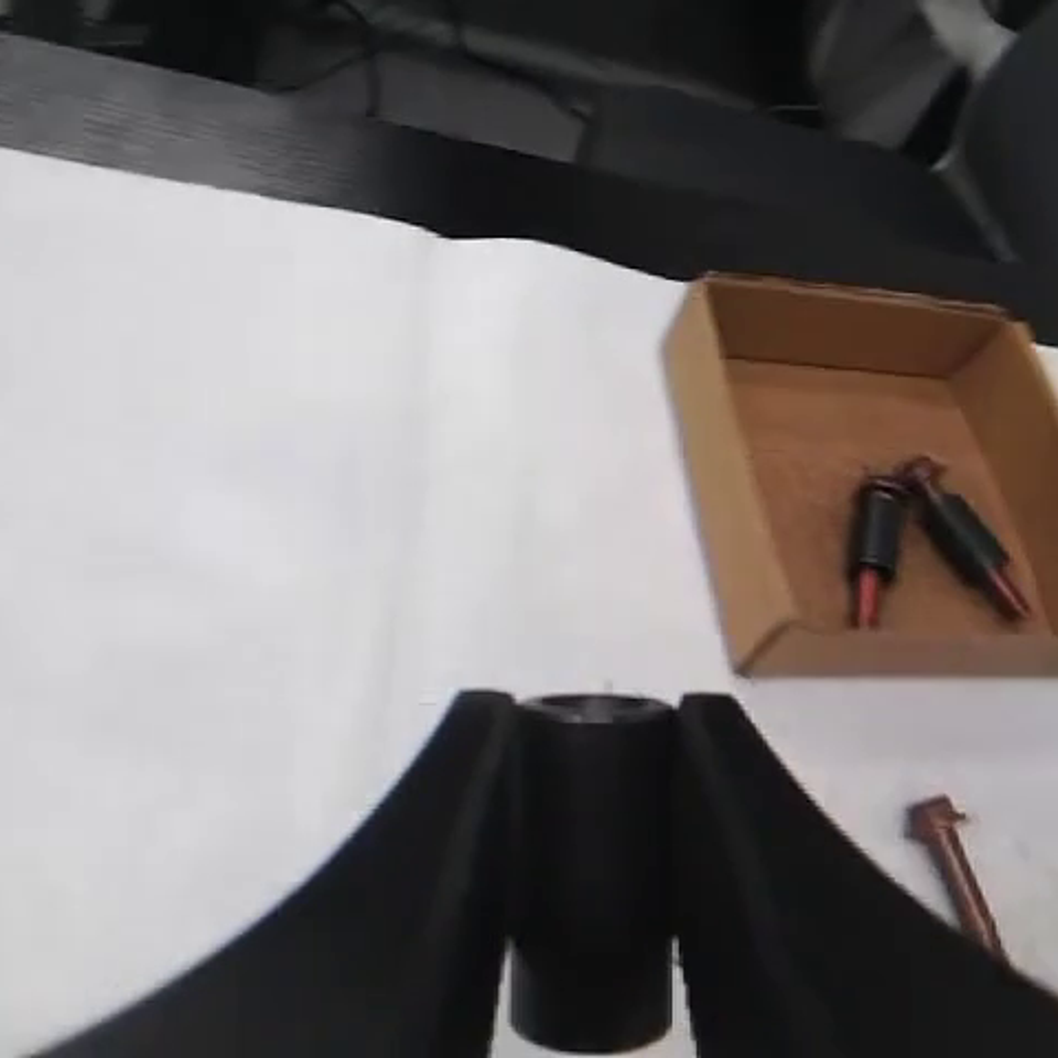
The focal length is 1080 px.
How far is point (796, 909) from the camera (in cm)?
7.6
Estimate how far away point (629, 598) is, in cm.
37.0
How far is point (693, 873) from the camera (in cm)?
10.1
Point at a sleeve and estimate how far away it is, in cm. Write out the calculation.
Position in the image: (583, 926)
Opposite edges: (517, 871), (672, 875)
Apparent size = sqrt((672 - 517)^2 + (875 - 871)^2) = 155 px
Physical size: about 1.5 cm
Depth = focal length * physical size / apparent size = 1080 * 1.5 / 155 = 10.5 cm
